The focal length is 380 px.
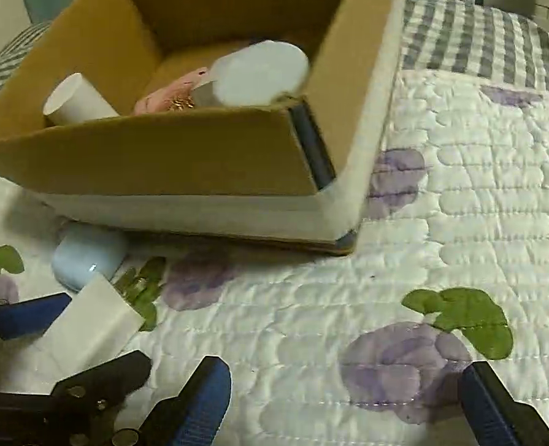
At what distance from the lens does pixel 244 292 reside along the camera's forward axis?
0.181 m

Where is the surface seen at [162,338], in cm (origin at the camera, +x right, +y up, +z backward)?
(-5.7, -5.5, -17.6)

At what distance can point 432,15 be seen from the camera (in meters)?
0.283

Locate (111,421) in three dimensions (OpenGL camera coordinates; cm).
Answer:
(-8.2, -9.0, -15.0)

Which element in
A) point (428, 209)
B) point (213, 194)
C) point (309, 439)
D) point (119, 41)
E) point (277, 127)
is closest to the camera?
point (277, 127)

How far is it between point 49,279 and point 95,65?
0.158 m

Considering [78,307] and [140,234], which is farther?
[140,234]

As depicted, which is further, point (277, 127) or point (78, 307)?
point (78, 307)

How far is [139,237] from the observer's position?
0.748 feet

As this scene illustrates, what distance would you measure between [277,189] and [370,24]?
78mm

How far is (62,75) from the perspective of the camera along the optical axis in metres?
0.228

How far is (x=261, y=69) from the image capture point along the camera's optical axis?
0.378 feet

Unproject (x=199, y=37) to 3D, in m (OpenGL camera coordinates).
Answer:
(-0.072, 0.162, -0.300)

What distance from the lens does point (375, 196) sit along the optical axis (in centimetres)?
19.0

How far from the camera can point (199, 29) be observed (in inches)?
11.46

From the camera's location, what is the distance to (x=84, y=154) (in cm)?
13.9

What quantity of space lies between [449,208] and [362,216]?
0.044m

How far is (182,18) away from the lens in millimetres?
284

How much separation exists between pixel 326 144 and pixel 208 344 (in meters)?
0.106

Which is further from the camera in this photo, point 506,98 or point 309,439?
point 506,98

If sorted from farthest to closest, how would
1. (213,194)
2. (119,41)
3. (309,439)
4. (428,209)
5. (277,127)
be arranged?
(119,41) > (428,209) > (213,194) > (309,439) > (277,127)

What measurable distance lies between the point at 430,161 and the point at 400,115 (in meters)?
0.040

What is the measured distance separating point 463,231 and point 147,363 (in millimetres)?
161
